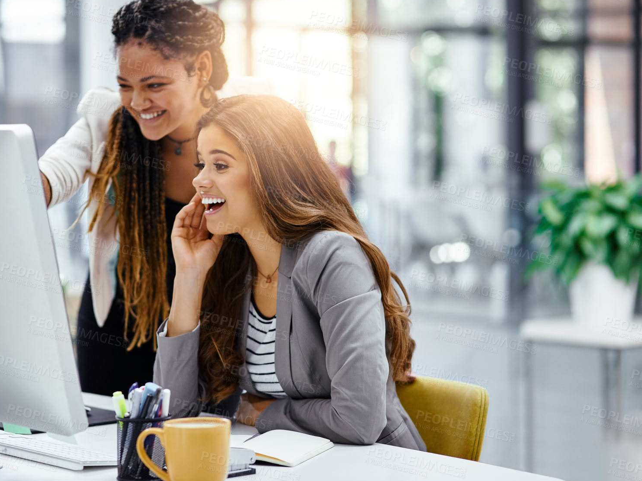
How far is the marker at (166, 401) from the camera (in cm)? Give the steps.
Opposite edges: (166, 388), (165, 417)
Real span parallel to the image plane ~ 3.9 cm
Span in pixels = sqrt((166 - 165)**2 + (417 - 388)**2) = 29 px
Focal length ~ 1870 px
Depth = focal length * real span / span in pixels = 1870 * 3.9 / 29 = 251.5 cm
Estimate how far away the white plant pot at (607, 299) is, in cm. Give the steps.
Opposite edges: (569, 295), (635, 295)
Real span parallel to the image plane ~ 17.4 cm
Span in pixels = 635 - 569 = 66 px
Depth = focal length * real span / span in pixels = 1870 * 17.4 / 66 = 493.0 cm
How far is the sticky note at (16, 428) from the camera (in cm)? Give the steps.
Opposite edges: (2, 426), (31, 432)
Real span parallel to the image plane ~ 4.4 cm
Span in pixels = sqrt((31 - 2)**2 + (432 - 426)**2) = 30 px
Depth = focal length * real span / span in pixels = 1870 * 4.4 / 30 = 274.3 cm
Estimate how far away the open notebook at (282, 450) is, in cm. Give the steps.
Opposite edges: (231, 446), (333, 444)
Real span parallel to the image plane ~ 14.8 cm
Span in pixels = sqrt((333 - 231)**2 + (446 - 444)**2) = 102 px
Depth = focal length * real span / span in pixels = 1870 * 14.8 / 102 = 271.3 cm
